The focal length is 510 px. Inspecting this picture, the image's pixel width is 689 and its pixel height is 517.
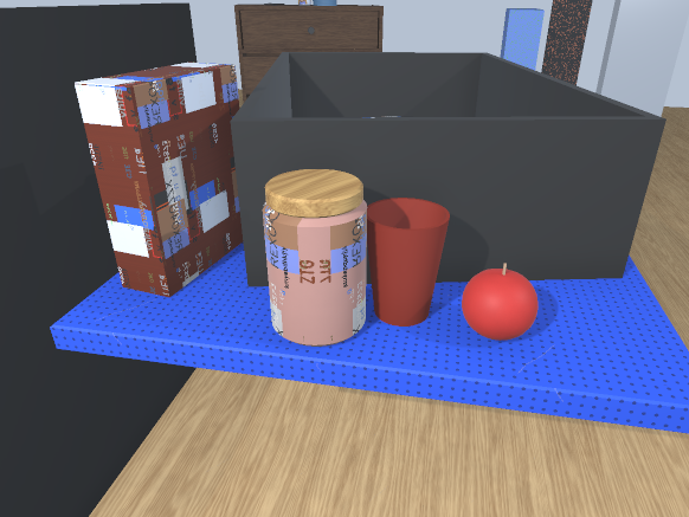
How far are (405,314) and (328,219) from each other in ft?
0.415

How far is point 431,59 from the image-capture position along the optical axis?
3.243ft

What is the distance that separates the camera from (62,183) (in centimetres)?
83.5

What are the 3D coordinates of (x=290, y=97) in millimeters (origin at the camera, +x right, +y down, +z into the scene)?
(-105, -316, 1006)

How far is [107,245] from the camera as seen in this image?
37.72 inches

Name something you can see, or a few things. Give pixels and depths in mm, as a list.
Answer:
- jar (316,254): 395 mm
- box (165,169): 478 mm
- cup (404,257): 426 mm

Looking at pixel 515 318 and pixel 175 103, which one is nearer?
pixel 515 318

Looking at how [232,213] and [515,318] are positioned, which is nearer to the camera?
[515,318]

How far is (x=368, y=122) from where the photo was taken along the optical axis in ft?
1.506

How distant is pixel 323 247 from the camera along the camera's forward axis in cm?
39.3

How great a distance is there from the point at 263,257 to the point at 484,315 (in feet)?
0.740

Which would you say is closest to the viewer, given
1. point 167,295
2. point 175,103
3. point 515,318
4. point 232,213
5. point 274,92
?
point 515,318

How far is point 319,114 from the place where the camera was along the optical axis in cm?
103.1

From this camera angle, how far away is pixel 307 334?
430 millimetres

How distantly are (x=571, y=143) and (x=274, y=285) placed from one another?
0.304 m

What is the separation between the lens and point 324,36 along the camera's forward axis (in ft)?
6.994

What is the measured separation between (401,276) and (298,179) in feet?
0.391

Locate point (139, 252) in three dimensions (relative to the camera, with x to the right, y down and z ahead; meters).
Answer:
(-0.199, -0.006, 0.503)
